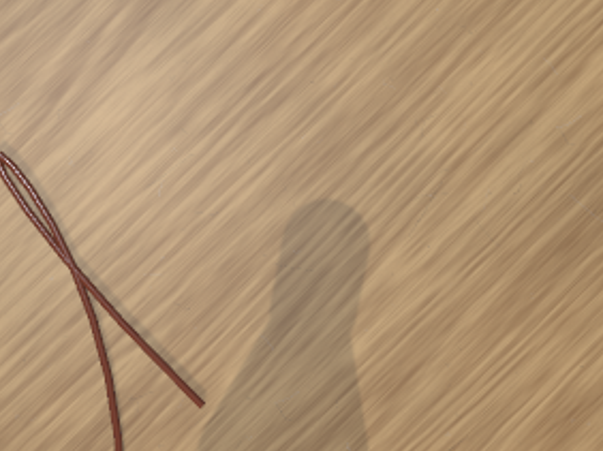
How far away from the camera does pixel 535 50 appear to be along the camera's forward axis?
39.4cm

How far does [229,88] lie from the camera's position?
37.8 cm

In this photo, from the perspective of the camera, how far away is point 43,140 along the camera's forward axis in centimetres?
36.9

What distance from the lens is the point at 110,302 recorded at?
1.210 feet

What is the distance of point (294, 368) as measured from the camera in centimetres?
37.6
